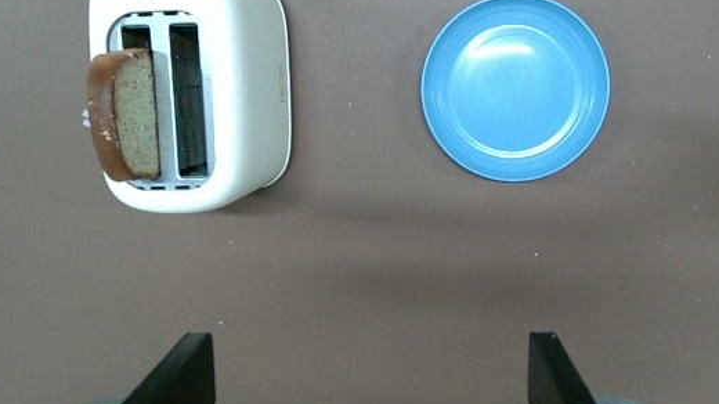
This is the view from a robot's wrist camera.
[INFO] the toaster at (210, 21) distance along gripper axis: 29cm
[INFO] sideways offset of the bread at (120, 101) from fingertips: left: 21cm
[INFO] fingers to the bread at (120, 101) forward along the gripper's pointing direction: 24cm
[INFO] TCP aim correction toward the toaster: left: 15cm / up: 14cm
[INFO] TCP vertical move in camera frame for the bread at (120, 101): up
